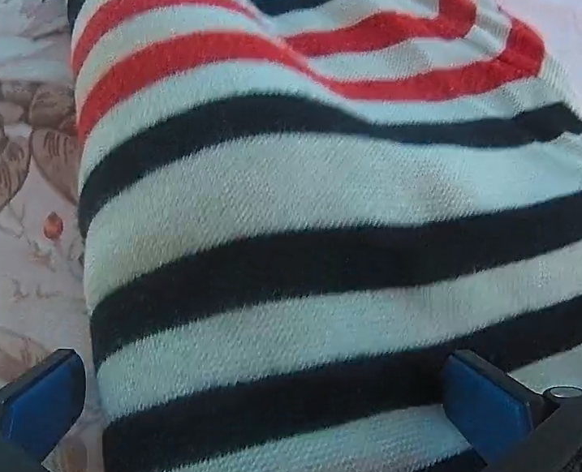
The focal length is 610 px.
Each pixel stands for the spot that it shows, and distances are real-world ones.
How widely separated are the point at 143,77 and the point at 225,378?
0.297 ft

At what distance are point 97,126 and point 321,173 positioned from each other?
6.6cm

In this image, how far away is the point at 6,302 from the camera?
0.169m

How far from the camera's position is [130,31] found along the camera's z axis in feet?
0.585

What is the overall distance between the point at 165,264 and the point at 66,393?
38 millimetres

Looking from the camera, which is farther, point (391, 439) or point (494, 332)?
point (494, 332)

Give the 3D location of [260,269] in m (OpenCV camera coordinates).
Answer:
(-0.007, 0.008, 0.139)

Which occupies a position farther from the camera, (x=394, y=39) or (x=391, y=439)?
(x=394, y=39)

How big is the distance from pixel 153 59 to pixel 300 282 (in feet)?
0.267

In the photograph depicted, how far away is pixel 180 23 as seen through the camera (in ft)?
0.588

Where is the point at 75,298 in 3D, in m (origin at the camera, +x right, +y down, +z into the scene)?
(-0.066, 0.019, 0.176)

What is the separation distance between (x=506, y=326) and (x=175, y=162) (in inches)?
3.91

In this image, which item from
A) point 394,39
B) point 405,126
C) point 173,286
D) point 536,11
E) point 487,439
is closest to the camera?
point 487,439

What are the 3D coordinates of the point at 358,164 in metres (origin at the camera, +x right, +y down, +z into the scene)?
(0.018, -0.019, 0.162)

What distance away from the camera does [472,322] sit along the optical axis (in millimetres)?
155

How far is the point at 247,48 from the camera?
177 mm

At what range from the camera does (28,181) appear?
198mm

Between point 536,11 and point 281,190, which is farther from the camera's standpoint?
point 536,11

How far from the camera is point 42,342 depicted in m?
0.164

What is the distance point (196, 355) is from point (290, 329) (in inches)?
0.84

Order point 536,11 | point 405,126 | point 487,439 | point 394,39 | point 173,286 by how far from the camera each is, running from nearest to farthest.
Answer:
point 487,439 < point 173,286 < point 405,126 < point 394,39 < point 536,11

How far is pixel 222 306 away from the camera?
0.438 ft

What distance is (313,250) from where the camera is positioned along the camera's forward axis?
0.474 ft
